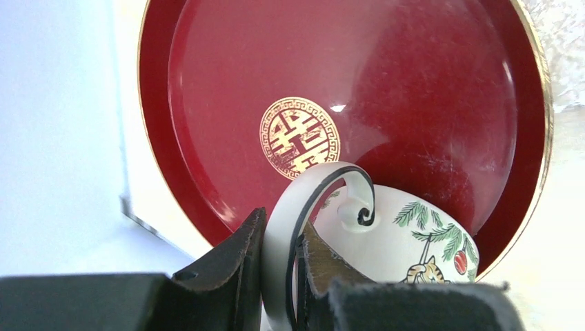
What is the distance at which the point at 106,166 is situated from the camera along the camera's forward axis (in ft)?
1.263

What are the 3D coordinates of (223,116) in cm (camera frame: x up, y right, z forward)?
(4.5, -6.4, 25.8)

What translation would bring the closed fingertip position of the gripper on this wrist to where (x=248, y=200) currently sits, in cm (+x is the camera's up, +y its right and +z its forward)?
(-0.6, -3.9, 13.3)

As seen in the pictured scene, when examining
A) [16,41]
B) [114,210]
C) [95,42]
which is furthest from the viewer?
[114,210]

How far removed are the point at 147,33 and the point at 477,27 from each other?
229 mm

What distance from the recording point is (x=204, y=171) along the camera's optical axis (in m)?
0.295

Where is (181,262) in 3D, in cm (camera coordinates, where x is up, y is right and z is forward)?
(-13.7, -16.9, 43.0)

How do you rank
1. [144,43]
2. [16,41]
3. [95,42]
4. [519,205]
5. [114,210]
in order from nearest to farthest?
[519,205], [144,43], [16,41], [95,42], [114,210]

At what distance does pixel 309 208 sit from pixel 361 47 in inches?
4.79

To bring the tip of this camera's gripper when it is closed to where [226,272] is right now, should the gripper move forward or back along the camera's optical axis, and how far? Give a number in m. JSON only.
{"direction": "back", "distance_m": 0.073}

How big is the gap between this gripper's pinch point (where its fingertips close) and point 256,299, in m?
0.056

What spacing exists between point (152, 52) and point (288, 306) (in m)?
0.232

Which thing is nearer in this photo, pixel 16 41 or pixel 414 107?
pixel 414 107

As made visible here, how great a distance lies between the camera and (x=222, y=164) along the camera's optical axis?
0.281m

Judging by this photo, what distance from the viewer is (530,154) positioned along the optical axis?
0.155 m

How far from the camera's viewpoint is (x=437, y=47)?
164 millimetres

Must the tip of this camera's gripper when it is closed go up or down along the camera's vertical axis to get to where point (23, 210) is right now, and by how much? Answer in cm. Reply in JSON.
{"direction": "down", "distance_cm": 2.2}

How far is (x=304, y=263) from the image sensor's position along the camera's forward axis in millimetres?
83

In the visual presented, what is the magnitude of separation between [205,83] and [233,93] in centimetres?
2.9

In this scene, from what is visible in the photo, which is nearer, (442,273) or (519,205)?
(442,273)

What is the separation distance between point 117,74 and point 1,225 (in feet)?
0.649

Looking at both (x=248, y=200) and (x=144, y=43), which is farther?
(x=248, y=200)

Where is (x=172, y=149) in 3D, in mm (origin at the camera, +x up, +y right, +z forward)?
(18, -121, 285)

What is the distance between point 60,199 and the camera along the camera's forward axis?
1.141ft

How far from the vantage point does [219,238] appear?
0.300 meters

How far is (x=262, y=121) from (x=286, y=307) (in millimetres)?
167

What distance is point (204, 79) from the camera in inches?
9.88
